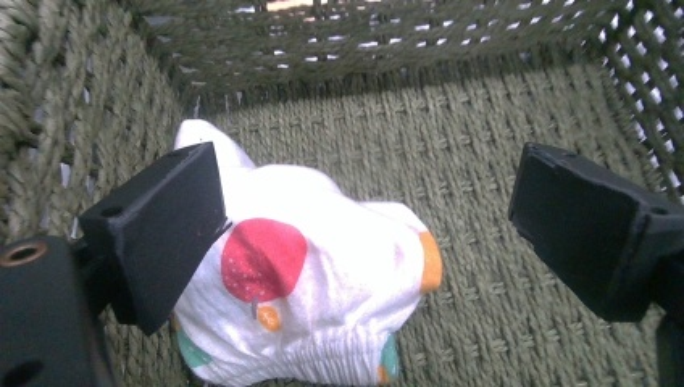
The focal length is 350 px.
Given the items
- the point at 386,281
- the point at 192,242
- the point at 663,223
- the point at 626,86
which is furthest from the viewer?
the point at 626,86

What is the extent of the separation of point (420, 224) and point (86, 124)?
4.63 inches

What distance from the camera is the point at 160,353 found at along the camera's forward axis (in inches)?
5.41

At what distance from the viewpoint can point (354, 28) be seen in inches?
6.79

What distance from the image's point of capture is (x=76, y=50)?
10.8cm

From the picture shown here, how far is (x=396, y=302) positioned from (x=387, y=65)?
0.440ft

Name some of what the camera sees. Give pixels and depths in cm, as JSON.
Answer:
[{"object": "white spotted sock", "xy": [307, 291], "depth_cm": 12.0}, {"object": "green woven basket", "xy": [500, 121], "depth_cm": 20.1}]

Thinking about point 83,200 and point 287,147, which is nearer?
point 83,200

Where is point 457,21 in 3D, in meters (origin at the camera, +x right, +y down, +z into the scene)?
(0.059, -0.088, 0.177)

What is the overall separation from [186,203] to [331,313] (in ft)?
0.21

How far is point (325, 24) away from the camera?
169 mm

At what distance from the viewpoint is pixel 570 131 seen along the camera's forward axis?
19.9 centimetres

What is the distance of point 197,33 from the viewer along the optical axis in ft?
0.55

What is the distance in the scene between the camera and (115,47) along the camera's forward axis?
134 millimetres

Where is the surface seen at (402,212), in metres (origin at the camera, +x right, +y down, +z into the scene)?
(0.024, 0.007, 0.142)

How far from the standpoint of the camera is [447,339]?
6.51 inches

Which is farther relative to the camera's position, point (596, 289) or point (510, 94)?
point (510, 94)

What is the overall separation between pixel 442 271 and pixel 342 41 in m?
0.13
